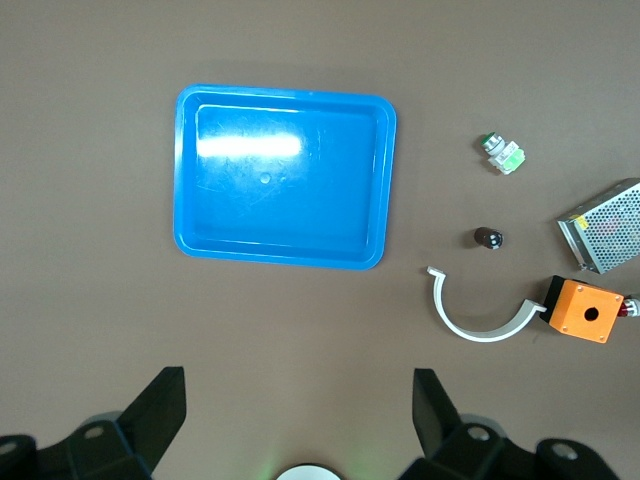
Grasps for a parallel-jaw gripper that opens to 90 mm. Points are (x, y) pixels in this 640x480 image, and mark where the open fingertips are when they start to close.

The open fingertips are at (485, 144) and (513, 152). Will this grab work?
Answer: No

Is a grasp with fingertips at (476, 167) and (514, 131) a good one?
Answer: Yes

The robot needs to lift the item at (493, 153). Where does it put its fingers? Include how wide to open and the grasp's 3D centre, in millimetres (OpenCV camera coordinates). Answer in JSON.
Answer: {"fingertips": [[483, 167], [511, 137]], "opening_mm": 60, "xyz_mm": [269, -141, 595]}

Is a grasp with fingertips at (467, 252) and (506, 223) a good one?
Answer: Yes

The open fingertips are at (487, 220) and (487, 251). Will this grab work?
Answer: Yes

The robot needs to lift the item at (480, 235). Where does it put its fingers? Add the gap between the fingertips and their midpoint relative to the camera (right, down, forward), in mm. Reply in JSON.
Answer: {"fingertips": [[479, 251], [491, 222]], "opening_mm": 49, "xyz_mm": [257, -12, 612]}

